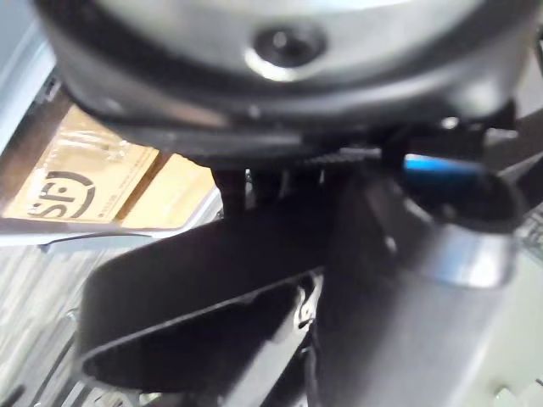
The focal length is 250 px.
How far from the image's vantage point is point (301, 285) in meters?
0.10

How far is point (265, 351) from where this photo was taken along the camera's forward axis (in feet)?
0.34

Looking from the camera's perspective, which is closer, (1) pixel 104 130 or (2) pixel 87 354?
(2) pixel 87 354

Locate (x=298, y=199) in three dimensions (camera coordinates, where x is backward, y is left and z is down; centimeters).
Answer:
(-9.9, -0.6, -0.7)

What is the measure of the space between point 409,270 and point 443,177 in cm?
2.0

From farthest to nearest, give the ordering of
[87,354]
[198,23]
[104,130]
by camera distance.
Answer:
[104,130]
[87,354]
[198,23]

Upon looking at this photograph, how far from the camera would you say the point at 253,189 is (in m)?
0.12

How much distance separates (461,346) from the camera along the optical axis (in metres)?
0.05

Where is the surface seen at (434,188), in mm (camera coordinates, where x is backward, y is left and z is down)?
(-48, -29, -5)

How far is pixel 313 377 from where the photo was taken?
0.08 metres

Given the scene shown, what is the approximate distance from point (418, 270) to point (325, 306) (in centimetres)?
3.1

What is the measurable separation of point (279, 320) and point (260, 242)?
3.5 centimetres

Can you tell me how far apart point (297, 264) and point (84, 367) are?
0.289 ft

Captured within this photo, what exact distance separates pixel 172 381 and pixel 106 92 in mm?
130

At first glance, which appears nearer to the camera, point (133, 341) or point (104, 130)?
point (133, 341)

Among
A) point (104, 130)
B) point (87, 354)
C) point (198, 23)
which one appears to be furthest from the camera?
point (104, 130)

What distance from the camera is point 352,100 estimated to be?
0.166 ft

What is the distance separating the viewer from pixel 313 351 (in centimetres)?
7.9

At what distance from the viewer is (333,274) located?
0.07 meters

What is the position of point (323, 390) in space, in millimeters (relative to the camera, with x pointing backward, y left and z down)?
(-76, -12, 52)

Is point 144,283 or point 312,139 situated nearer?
point 312,139

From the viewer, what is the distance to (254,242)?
93 mm
